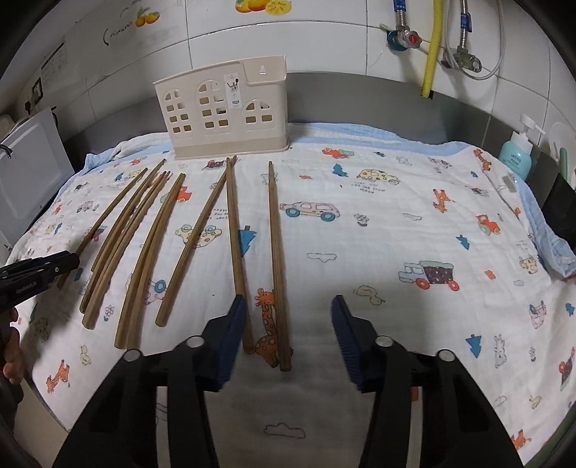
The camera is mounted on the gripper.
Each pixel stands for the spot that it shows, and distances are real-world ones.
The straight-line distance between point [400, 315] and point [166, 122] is 39.0 centimetres.
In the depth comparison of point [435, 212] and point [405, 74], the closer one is point [435, 212].
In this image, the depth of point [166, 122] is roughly 27.4 centimetres.
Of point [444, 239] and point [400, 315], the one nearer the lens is point [400, 315].
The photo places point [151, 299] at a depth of 15.0 centimetres.
